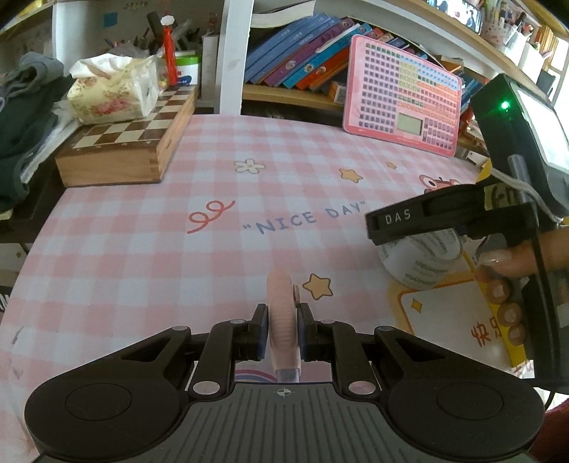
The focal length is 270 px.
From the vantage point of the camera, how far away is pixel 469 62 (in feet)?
1.827

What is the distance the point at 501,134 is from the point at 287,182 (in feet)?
0.835

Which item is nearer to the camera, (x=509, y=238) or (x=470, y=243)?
(x=509, y=238)

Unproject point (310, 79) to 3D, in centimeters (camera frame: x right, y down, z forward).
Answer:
(5.4, -35.6, 49.0)

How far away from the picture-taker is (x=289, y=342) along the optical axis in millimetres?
120

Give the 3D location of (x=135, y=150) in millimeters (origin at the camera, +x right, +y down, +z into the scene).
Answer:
(-165, -105, 245)

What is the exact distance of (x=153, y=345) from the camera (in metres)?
0.079

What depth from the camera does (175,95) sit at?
370 millimetres

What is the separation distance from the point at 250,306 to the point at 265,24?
472 mm

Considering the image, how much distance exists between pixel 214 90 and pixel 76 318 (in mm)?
487

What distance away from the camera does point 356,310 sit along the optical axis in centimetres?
21.2

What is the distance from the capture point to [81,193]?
0.819 feet

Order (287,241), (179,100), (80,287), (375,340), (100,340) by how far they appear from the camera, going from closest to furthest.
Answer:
1. (375,340)
2. (100,340)
3. (80,287)
4. (287,241)
5. (179,100)

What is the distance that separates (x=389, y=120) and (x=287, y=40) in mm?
269

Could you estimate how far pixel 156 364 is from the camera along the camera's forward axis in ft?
0.216

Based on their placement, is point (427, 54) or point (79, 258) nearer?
point (79, 258)

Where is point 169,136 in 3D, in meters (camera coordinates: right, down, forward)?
(-0.146, -0.137, 0.291)

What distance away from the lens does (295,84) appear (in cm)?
49.6

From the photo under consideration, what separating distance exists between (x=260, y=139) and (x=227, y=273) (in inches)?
10.16

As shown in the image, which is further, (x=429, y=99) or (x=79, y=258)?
(x=429, y=99)

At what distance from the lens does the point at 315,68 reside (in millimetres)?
471

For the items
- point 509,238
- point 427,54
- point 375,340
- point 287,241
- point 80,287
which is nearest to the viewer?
point 375,340

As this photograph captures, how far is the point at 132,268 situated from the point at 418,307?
26.0cm
